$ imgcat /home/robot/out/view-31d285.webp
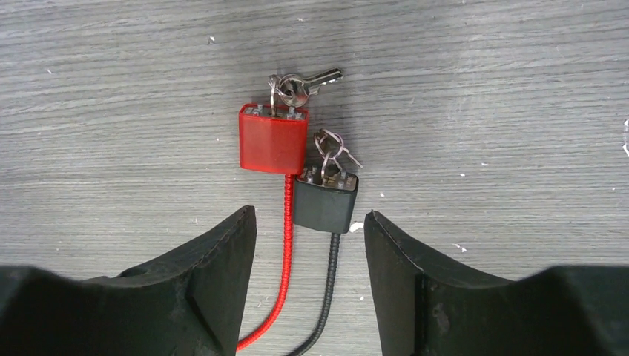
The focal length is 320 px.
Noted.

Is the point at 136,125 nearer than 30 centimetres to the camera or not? yes
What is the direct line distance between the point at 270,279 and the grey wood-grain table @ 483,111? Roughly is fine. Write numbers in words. seventeen centimetres
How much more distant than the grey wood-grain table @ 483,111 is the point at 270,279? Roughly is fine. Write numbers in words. seven centimetres
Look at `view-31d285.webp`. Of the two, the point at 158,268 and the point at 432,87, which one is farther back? the point at 432,87
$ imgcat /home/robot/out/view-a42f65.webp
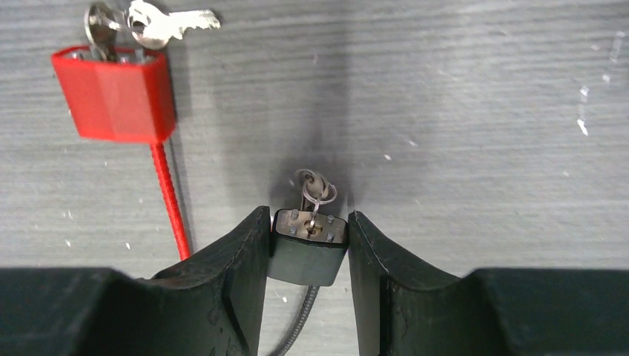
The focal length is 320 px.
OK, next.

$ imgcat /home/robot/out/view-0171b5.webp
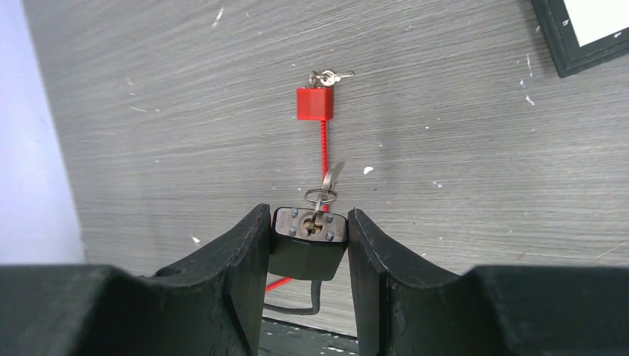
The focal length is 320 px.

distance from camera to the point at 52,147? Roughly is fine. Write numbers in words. sixty centimetres
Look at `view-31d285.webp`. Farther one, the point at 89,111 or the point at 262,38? the point at 89,111
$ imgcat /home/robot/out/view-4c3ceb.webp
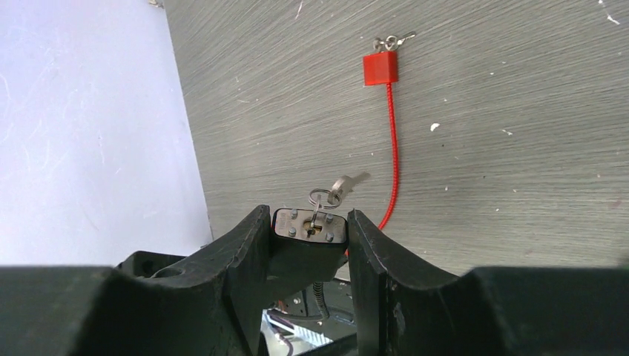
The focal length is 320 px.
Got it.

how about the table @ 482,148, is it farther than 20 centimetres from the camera yes
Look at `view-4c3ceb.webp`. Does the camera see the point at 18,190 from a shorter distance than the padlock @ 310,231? no
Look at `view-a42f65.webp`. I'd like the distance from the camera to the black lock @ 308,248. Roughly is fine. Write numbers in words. fourteen centimetres
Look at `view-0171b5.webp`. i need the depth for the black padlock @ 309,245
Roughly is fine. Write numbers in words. fourteen centimetres
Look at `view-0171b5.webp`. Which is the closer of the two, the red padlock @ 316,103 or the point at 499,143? the point at 499,143
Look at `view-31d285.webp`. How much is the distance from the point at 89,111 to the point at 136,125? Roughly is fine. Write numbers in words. three centimetres
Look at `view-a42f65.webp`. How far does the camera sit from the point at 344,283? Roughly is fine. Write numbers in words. nineteen centimetres
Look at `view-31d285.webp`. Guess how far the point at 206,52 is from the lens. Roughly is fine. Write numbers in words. sixteen centimetres
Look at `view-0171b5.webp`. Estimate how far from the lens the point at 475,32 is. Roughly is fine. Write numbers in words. twenty-five centimetres
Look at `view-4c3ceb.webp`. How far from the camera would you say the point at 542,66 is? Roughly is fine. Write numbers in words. twenty-four centimetres
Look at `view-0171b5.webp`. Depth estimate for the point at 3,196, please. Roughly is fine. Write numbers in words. fifty-eight centimetres
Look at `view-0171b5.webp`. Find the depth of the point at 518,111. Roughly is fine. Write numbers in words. twenty-five centimetres
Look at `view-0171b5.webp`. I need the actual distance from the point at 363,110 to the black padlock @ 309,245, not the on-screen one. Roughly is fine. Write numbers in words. twenty centimetres
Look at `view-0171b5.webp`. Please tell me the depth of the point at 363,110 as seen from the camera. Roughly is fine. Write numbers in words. thirty centimetres
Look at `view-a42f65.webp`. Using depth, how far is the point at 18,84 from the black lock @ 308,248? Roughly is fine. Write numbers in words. fourteen centimetres
